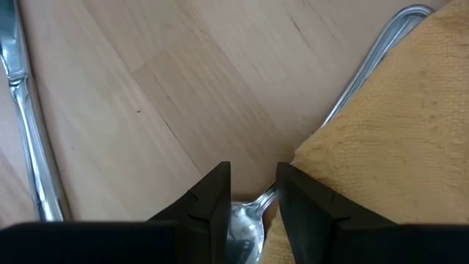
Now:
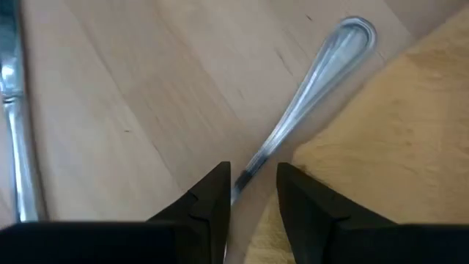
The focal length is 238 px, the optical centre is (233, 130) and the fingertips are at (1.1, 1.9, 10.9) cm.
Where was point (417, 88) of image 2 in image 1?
[445, 56]
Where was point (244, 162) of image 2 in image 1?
[263, 144]
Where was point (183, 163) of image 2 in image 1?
[199, 143]
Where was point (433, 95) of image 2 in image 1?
[463, 63]
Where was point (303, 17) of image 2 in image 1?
out of view
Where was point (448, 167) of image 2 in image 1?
out of view
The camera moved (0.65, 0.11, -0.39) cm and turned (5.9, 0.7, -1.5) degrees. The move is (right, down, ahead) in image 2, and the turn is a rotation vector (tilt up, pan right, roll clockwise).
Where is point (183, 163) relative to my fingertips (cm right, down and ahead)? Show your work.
Match in image 1: (199, 143)
Lens distortion: small
Corrected for the turn = (199, 143) rotated by (-5.9, -0.7, 1.5) degrees = (195, 167)
Shift in x = 195 - 183 = 12 px
Pixels from centre = 195 - 233 = -38 px
Depth = (focal length * move right - pixels from centre * move ahead) / shift = (238 * 0.65 - (-38) * (-0.39)) / 12 = (154.7 - 14.82) / 12 = 139.88 / 12 = 11.7 cm
Right of the camera = (x - centre x) * depth / focal length = (183 - 233) * 11.7 / 238 = -2.5 cm
Down from the camera = (y - centre y) * depth / focal length = (163 - 130) * 11.7 / 238 = 1.6 cm
Offset = (right, down, depth) - fingertips = (-2.5, 1.6, 11.7) - (1.1, 1.9, 10.9) = (-3.6, -0.3, 0.8) cm
If I closed now, would that point be between the fingertips? maybe
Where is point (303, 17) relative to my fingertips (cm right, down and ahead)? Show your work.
Match in image 1: out of view, so can't triangulate
Depth by eye ~ 12.1 cm
Right of the camera = (x - centre x) * depth / focal length = (303 - 233) * 12.1 / 238 = 3.6 cm
Down from the camera = (y - centre y) * depth / focal length = (17 - 130) * 12.1 / 238 = -5.7 cm
Offset = (right, down, depth) - fingertips = (3.6, -5.7, 12.1) - (1.1, 1.9, 10.9) = (2.5, -7.6, 1.2) cm
If I closed now, would that point be between the fingertips? no
